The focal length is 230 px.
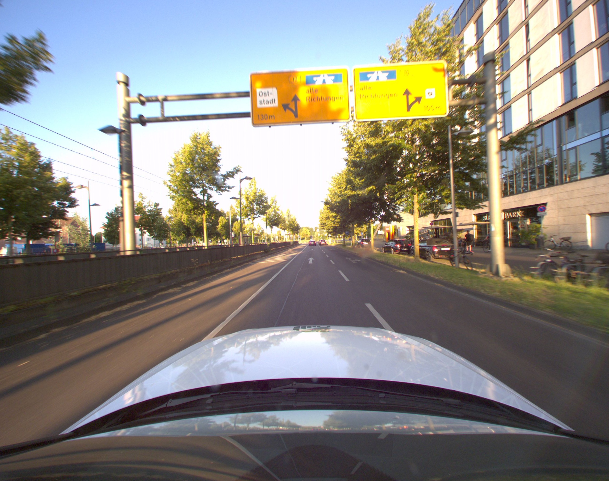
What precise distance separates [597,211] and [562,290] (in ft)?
53.5

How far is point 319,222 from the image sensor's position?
60.8 meters

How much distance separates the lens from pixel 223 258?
13.8 metres

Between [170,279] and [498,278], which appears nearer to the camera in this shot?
[498,278]

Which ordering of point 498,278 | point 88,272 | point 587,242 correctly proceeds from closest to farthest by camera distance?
point 88,272 < point 498,278 < point 587,242

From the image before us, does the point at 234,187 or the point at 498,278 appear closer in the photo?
the point at 498,278

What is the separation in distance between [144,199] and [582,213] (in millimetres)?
36769

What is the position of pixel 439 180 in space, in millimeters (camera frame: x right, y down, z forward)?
(7371, -3297, 12882)

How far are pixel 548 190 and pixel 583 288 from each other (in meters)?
18.0

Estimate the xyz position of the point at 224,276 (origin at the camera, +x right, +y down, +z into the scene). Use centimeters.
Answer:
(-392, 171, 1063)

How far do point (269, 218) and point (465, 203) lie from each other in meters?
23.8

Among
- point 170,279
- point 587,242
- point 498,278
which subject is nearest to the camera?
point 498,278

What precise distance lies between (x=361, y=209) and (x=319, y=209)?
39041mm

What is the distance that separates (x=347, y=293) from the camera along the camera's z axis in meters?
6.62

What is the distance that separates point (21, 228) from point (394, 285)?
34.1 meters

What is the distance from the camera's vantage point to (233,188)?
1261 cm

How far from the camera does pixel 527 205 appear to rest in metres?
19.9

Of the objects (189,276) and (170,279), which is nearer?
(170,279)

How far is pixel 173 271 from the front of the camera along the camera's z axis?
8855 mm

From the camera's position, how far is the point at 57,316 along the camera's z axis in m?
4.39

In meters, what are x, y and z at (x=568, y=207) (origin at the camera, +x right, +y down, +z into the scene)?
(19.00, -2.27, 16.69)

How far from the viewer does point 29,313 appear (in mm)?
4261

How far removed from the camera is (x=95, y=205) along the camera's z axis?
59.7 feet
